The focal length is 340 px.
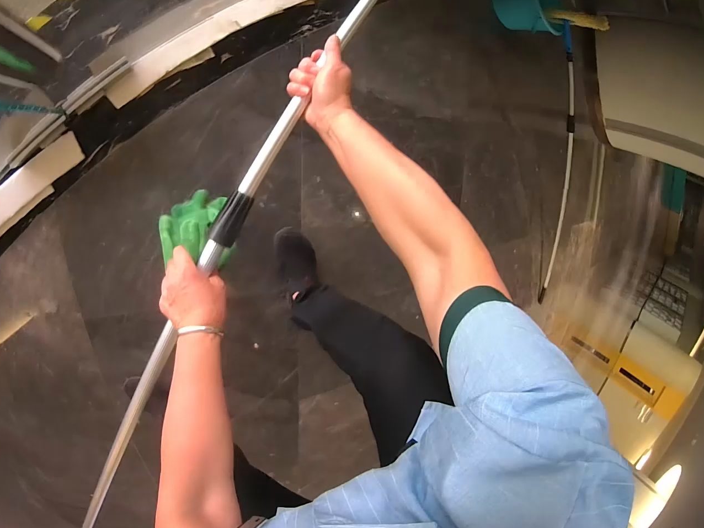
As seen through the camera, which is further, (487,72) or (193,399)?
(487,72)

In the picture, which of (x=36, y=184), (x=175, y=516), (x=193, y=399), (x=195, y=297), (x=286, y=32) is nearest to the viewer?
(x=175, y=516)

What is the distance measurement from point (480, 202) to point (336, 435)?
1078 millimetres

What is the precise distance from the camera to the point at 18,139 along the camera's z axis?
0.403 metres

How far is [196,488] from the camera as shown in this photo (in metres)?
0.263

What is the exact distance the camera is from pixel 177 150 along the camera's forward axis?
63.8 centimetres

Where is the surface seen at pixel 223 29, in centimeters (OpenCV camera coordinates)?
(-25.5, -51.1, 56.3)

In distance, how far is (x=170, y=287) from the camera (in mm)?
385

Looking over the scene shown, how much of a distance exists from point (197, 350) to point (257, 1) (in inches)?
28.92

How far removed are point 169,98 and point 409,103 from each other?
0.634 metres

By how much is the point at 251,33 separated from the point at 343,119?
18.11 inches

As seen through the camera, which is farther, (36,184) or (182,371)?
(36,184)

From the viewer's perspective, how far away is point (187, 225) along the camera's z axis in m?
0.420

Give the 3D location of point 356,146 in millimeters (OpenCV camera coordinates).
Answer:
(8, -134, 374)

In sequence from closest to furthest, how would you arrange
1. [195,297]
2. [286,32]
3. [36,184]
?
[195,297] < [36,184] < [286,32]

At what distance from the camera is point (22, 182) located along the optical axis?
45.1 cm

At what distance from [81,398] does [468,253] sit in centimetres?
106.8

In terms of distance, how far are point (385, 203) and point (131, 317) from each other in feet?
2.388

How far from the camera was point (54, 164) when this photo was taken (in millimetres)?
484

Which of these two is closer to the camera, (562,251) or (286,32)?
(286,32)

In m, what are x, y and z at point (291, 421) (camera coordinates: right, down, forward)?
(-0.204, 0.587, 1.152)

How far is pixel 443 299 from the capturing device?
304 mm

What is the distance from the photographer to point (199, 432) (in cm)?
30.2
